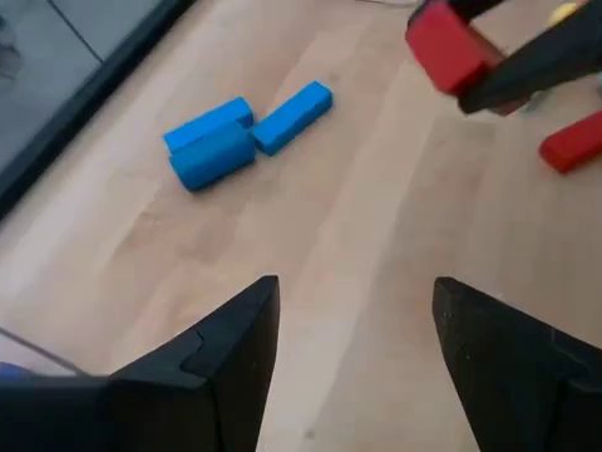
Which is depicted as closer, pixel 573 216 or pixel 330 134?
pixel 573 216

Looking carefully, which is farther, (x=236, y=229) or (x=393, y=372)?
(x=236, y=229)

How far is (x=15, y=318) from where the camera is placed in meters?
0.295

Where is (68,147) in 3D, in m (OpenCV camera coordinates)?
(-0.211, -0.071, 0.376)

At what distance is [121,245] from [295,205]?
13.6 cm

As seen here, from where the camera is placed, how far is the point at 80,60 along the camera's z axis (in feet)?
6.303

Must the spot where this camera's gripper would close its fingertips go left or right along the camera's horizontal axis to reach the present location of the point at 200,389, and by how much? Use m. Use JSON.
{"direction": "left", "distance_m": 0.029}

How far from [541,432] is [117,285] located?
0.946ft

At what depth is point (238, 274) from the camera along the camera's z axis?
11.15 inches

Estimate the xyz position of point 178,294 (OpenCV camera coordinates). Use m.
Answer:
(-0.084, 0.047, 0.283)

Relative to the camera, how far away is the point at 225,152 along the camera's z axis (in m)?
0.310

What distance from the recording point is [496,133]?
30.7 centimetres

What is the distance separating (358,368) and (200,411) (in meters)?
0.198

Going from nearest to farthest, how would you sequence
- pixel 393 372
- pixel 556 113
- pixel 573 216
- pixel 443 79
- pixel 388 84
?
pixel 443 79 < pixel 393 372 < pixel 573 216 < pixel 556 113 < pixel 388 84

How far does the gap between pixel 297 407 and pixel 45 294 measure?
0.204m

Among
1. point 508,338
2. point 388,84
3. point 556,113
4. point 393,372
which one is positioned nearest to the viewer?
point 508,338

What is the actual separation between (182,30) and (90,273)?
0.921 ft

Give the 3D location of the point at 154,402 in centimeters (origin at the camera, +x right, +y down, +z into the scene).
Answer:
(-1.6, 1.9, 4.4)

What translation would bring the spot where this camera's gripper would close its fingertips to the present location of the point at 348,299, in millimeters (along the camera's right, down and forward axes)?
(16, 27, 152)

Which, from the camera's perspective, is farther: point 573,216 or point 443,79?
point 573,216

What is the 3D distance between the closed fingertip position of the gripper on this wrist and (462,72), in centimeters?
7.2

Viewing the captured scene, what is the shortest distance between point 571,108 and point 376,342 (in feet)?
0.785

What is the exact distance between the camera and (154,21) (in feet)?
1.402

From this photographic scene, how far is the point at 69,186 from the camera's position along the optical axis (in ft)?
1.153

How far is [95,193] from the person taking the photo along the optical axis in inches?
13.48

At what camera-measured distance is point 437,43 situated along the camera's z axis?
120mm

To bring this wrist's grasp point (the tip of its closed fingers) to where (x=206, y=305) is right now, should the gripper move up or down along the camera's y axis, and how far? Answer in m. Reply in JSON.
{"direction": "down", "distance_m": 0.033}
